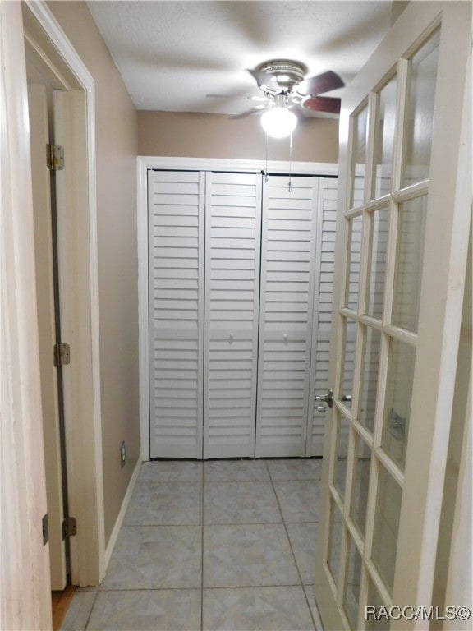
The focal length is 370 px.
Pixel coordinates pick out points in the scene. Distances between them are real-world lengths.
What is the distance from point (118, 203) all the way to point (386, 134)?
138 cm

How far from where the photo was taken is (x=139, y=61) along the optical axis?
1.82 m

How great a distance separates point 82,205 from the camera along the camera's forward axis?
4.78ft

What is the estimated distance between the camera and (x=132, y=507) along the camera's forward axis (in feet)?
7.26

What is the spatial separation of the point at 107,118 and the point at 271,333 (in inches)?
65.1

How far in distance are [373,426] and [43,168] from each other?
147 cm

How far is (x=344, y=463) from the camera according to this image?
1.37 metres

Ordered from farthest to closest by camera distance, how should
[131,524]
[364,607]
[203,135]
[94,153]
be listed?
[203,135], [131,524], [94,153], [364,607]

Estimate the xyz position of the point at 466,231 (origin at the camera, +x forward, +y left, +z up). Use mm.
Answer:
(704, -437, 160)

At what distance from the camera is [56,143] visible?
1.42 metres

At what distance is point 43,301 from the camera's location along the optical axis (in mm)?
1453

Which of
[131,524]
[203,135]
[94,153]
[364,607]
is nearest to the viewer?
[364,607]

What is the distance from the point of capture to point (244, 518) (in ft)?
7.06

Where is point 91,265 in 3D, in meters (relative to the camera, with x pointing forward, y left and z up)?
(1.50, 0.59, 0.20)

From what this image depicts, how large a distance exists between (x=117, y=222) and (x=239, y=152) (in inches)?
41.5

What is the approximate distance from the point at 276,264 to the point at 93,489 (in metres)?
1.75

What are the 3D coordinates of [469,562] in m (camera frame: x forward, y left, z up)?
(0.70, -0.44, -0.47)

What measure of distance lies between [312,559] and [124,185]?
222 centimetres

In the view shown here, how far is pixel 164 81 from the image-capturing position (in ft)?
6.64

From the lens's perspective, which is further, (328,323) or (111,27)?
(328,323)

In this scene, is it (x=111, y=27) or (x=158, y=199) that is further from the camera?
(x=158, y=199)

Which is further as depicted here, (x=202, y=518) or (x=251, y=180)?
(x=251, y=180)

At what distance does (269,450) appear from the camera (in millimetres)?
2809
